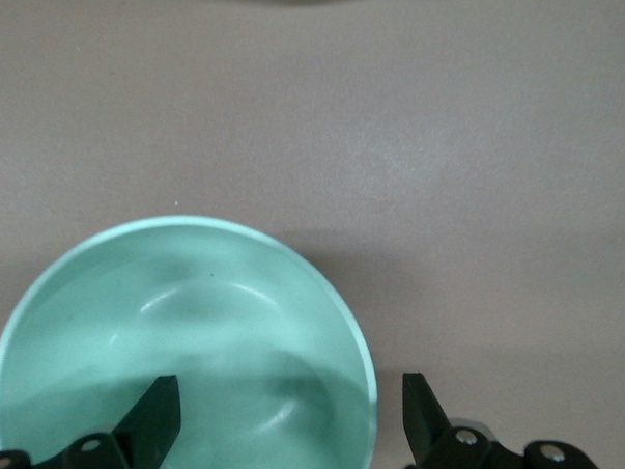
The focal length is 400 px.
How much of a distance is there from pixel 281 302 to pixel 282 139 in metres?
0.07

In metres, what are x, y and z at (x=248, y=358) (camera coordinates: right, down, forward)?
(-0.029, 0.056, 0.179)

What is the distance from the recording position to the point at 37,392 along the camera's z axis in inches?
5.98

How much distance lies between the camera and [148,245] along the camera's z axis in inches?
6.11

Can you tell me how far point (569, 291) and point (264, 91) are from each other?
0.552ft

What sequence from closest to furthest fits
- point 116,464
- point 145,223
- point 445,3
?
point 116,464
point 145,223
point 445,3

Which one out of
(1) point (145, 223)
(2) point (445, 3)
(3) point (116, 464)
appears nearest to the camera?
(3) point (116, 464)

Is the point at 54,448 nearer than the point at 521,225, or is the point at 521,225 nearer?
the point at 54,448

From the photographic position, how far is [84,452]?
4.00 inches

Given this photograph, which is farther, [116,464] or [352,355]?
[352,355]

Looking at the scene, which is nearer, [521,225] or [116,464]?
[116,464]

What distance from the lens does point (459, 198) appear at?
18.3cm

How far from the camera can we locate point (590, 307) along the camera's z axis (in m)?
0.18

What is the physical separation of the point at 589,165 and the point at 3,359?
0.25 meters

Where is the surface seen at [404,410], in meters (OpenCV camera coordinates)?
(0.034, 0.064, 0.145)

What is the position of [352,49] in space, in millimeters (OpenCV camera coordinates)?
(18, -84, 183)

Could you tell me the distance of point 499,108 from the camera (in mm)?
183

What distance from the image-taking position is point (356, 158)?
183 millimetres

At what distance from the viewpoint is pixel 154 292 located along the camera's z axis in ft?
0.57

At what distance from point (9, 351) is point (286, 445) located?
11.3 centimetres

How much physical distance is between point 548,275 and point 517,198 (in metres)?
0.04

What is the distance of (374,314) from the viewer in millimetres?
184
